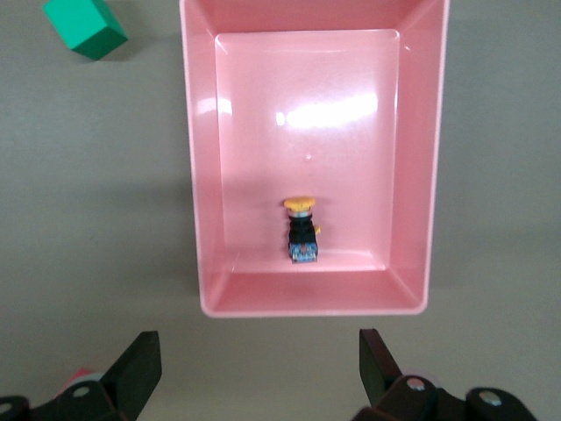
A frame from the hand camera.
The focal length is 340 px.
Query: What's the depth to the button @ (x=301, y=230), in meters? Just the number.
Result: 0.415
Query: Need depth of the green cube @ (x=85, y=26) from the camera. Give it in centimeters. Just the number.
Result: 34.8
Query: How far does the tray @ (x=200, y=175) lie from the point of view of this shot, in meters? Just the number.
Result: 0.351
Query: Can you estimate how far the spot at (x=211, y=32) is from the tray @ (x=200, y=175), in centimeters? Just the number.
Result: 17.3
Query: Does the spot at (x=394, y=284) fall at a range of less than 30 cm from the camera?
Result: Nope.
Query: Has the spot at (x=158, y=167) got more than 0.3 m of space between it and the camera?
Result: Yep.
